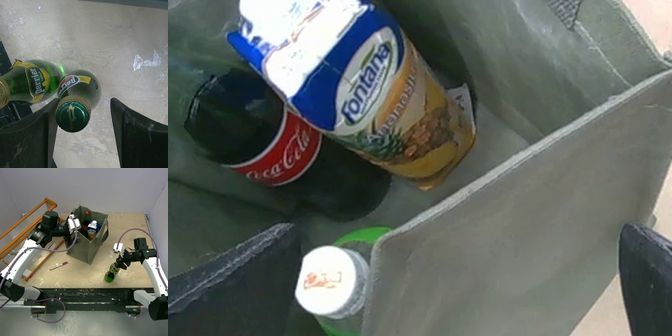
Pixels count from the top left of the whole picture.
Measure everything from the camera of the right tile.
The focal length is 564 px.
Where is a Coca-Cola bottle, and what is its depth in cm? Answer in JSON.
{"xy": [238, 113], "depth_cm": 31.8}
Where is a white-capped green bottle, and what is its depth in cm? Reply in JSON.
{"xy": [336, 284], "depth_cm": 24.4}
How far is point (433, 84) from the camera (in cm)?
37.6
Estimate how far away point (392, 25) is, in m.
0.303
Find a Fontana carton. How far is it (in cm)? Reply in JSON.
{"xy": [360, 83], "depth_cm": 30.6}
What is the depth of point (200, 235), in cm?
32.1
